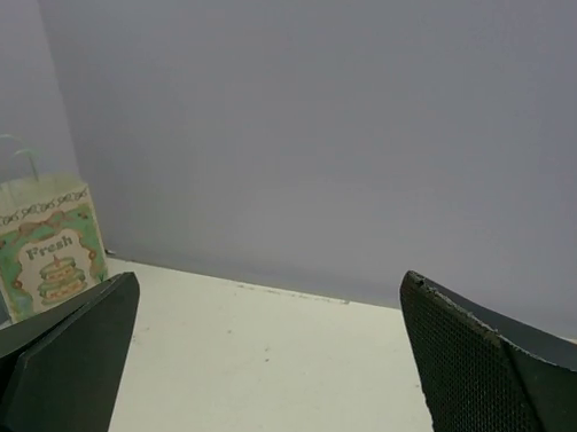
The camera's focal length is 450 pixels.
> Let me know the depth of the spot at (67, 413). (in mm)
96
> The spot at (53, 39) vs the spot at (416, 413): is the first one farther from the camera? Reply YES or NO.
YES
> Measure the spot at (416, 413) to the spot at (67, 413), straight line. (in mm)
656
> How far away from the viewer does the spot at (344, 393) sit? (in mm)
698
> Guess how far the spot at (517, 135) is from the lens. (in mm)
727
